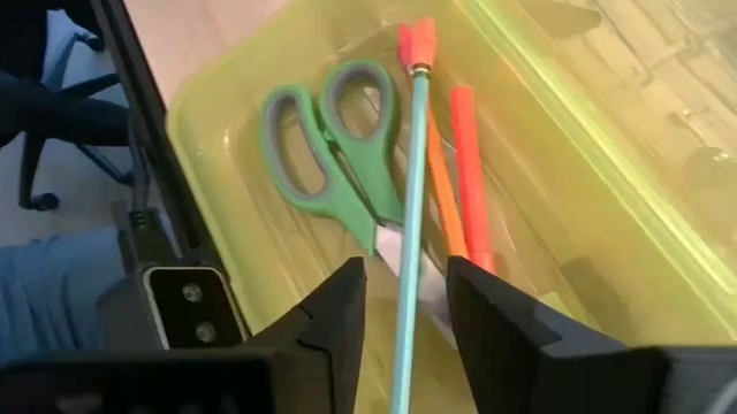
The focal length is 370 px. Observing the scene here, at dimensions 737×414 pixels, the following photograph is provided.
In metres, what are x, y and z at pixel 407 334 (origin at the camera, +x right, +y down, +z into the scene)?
(0.011, 0.047, 0.140)

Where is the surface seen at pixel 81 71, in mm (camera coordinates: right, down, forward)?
(-1142, -529, 1427)

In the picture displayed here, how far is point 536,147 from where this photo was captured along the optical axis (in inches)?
6.70

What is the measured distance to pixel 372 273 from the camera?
177 mm

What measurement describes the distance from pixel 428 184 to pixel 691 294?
0.11 metres

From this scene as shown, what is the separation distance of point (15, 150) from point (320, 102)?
6.036ft

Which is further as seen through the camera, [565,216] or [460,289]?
[565,216]

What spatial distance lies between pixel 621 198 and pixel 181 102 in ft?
0.68

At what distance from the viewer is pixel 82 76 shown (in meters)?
1.42

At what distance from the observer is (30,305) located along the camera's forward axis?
0.51 metres

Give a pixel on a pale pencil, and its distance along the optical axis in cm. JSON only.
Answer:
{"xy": [405, 286], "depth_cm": 14.8}

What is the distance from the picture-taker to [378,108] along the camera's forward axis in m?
0.19

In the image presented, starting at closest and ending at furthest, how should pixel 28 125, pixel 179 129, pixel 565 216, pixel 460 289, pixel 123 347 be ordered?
1. pixel 460 289
2. pixel 123 347
3. pixel 565 216
4. pixel 179 129
5. pixel 28 125

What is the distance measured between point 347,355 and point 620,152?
15.2 centimetres

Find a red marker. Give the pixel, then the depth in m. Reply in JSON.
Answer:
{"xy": [471, 173], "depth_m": 0.165}

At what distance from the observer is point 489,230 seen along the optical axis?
0.550 feet

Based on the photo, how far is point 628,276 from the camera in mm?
151

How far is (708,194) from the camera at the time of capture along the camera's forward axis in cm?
15.0

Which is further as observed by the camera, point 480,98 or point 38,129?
point 38,129

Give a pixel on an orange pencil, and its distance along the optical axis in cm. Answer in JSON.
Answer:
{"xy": [443, 213], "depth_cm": 16.3}
